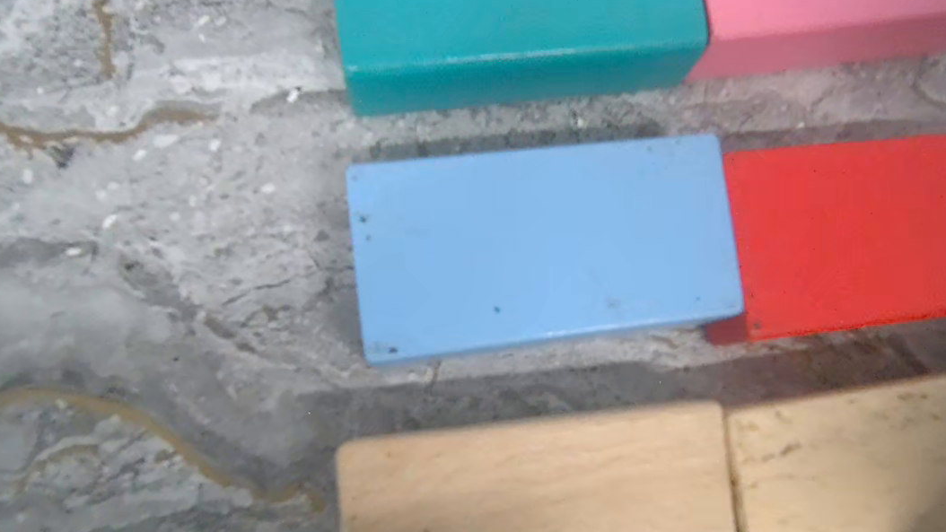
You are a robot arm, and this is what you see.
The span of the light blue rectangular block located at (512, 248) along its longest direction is 5.9 cm.
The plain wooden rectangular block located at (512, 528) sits 8.7 cm from the camera.
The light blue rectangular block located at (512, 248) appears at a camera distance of 9.1 cm.
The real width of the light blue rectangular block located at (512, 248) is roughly 2.8 cm.
